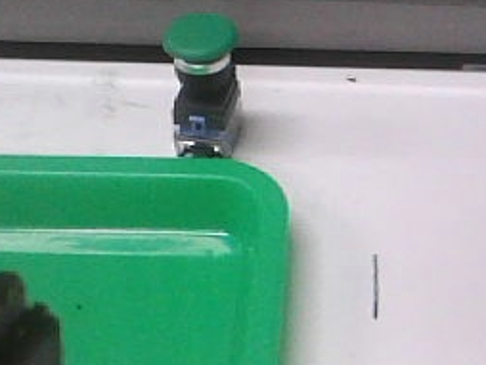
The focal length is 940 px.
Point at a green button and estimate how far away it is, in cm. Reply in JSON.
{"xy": [198, 39], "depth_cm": 47.8}
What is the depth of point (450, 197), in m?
0.496
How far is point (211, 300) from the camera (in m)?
0.439
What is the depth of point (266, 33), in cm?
57.9
